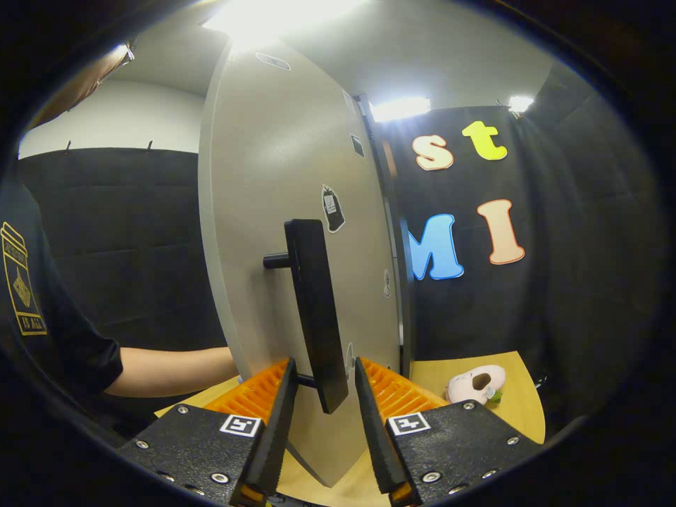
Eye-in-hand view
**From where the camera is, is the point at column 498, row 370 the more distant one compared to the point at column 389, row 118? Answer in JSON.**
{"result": false}

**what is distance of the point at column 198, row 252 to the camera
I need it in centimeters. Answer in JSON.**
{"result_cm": 63.9}

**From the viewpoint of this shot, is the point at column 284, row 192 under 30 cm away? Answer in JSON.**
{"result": true}

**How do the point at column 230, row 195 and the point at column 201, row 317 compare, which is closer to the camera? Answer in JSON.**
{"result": "point at column 230, row 195"}

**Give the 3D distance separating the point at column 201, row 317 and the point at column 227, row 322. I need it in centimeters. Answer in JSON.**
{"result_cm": 70.9}

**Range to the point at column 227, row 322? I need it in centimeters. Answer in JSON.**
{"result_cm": 10.3}

